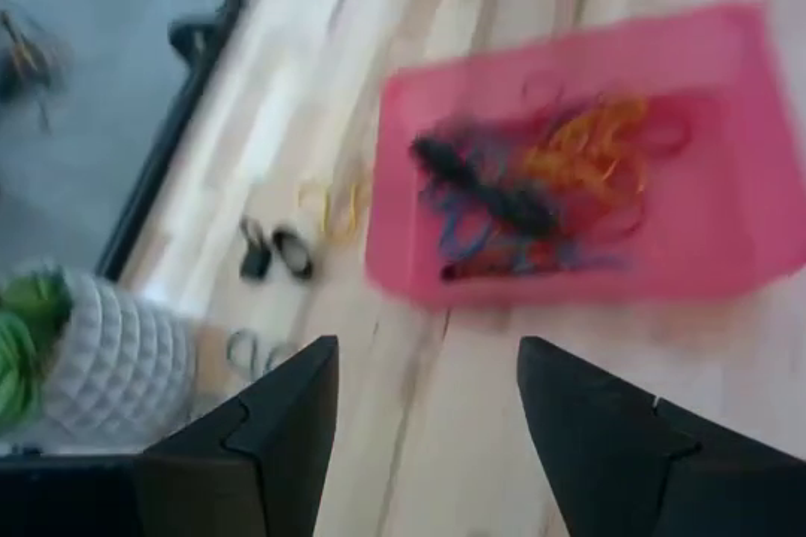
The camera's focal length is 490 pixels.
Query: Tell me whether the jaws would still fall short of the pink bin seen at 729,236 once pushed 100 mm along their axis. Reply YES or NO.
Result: YES
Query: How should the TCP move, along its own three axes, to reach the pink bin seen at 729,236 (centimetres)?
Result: You'd move 21.5 cm to the right, 3.0 cm down and 20.9 cm forward.
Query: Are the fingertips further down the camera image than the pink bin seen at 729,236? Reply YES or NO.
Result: YES.
